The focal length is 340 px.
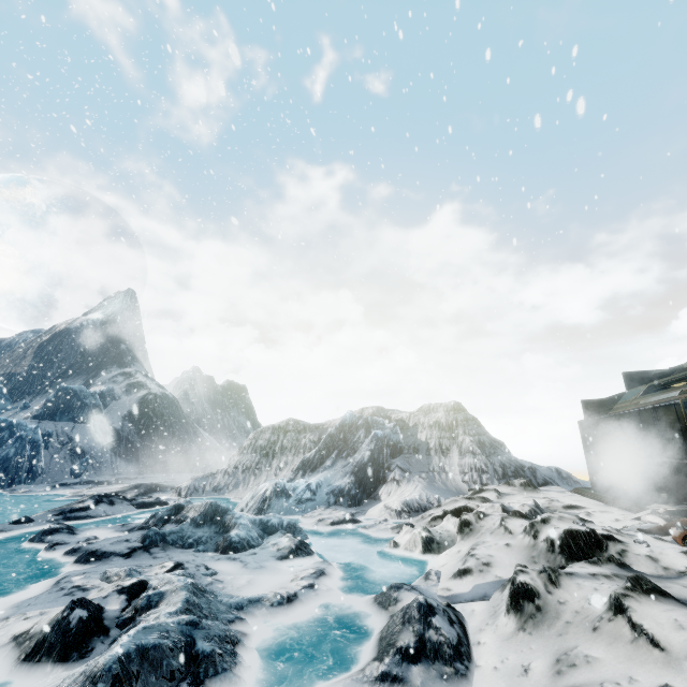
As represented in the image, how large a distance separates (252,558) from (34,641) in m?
4.66

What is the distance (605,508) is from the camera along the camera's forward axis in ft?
34.8

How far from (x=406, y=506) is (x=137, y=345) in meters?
65.4

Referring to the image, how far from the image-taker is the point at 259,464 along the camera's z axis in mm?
24250

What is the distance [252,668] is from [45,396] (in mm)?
57149

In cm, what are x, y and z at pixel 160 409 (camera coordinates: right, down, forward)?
(-2338, 843, 4388)

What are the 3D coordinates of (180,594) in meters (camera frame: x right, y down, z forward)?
(-2.73, 4.20, 5.76)

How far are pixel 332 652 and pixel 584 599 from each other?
376 centimetres

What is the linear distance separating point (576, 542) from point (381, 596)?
380 centimetres

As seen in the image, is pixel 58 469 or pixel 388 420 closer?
pixel 388 420

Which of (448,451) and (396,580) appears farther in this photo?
(448,451)

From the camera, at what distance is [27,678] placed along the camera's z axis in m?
4.46

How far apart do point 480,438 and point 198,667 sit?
1791cm

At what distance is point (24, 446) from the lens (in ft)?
100

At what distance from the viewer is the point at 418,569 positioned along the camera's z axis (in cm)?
880

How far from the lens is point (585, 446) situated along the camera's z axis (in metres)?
14.5

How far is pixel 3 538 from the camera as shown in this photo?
39.1ft

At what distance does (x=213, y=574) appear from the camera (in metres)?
7.73

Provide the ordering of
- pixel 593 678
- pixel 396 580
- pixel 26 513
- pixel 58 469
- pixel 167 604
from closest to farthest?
pixel 593 678
pixel 167 604
pixel 396 580
pixel 26 513
pixel 58 469

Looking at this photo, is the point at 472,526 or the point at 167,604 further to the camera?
the point at 472,526

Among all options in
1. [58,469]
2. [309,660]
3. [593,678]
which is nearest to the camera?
[593,678]

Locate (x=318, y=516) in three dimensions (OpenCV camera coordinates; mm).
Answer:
(-1046, 7188, 14242)

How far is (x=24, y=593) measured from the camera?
721 cm
